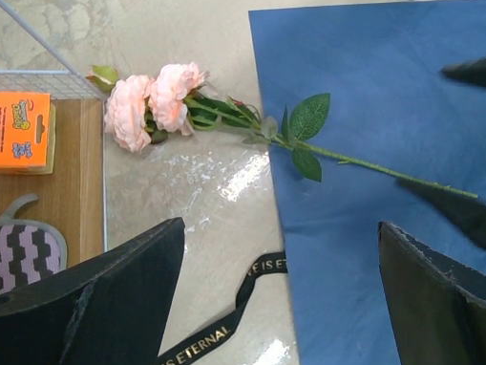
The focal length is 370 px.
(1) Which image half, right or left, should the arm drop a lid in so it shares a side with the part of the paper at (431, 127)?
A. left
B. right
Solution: B
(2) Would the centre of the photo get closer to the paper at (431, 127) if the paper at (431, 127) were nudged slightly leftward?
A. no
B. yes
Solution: B
